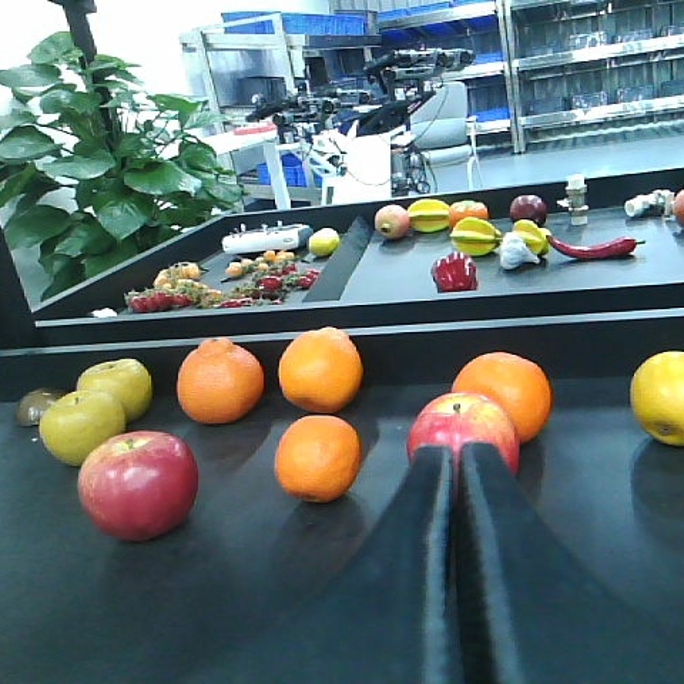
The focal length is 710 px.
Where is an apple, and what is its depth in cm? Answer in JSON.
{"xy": [137, 483], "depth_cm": 60.5}
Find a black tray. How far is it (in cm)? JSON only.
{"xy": [214, 602], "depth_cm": 54.8}
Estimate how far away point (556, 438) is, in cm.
70.6
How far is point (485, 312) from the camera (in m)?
0.931
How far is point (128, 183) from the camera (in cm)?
228.1
